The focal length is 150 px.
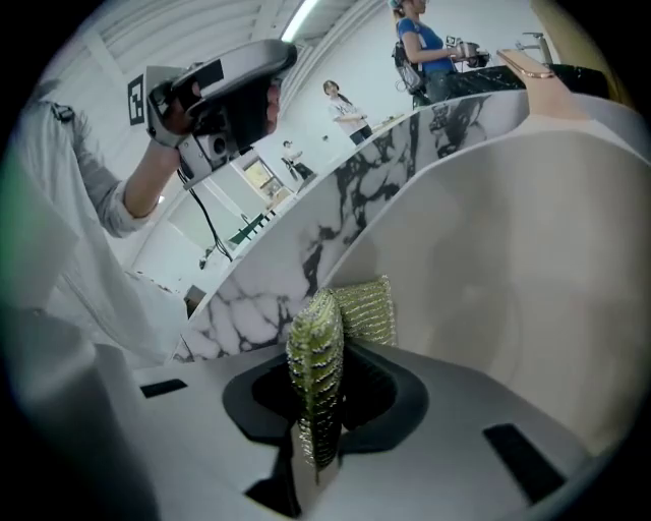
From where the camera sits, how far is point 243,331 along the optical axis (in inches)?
3.48

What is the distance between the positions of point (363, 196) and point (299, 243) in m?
0.062

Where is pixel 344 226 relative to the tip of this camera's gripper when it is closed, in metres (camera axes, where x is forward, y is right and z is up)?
(0.004, 0.018, 0.080)

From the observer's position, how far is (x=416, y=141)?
0.131 metres

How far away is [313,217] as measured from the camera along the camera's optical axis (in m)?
0.096

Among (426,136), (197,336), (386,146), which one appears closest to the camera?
(197,336)

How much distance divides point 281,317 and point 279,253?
45 mm

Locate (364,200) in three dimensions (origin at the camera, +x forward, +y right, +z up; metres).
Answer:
(0.114, 0.028, 0.049)

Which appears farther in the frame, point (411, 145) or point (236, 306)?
point (411, 145)

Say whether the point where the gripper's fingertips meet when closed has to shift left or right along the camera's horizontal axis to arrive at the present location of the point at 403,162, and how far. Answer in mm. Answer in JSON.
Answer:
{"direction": "right", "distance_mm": 80}

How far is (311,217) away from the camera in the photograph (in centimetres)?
9.6

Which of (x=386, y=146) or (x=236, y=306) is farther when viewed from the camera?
(x=386, y=146)

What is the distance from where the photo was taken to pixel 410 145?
0.417ft

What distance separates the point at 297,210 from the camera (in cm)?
9.0

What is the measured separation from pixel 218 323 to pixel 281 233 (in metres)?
0.067

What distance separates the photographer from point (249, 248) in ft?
0.270

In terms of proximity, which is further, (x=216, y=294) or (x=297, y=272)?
(x=297, y=272)

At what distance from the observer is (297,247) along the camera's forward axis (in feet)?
0.314

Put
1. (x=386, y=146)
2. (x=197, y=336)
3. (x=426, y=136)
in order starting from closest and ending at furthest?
(x=197, y=336), (x=386, y=146), (x=426, y=136)

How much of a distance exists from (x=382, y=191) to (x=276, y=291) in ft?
0.382

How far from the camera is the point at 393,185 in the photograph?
127 millimetres

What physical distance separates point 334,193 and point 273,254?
0.057 meters

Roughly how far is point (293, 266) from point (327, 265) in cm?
2.5

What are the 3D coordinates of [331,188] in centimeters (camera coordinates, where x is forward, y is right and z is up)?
(9.7, 0.2, 5.0)

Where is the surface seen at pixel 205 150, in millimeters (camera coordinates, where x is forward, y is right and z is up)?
(110, -124, 114)

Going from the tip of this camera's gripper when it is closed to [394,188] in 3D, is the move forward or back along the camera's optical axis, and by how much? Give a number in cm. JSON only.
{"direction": "forward", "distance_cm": 2.3}

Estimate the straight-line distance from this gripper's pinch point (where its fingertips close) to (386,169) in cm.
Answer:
14.6
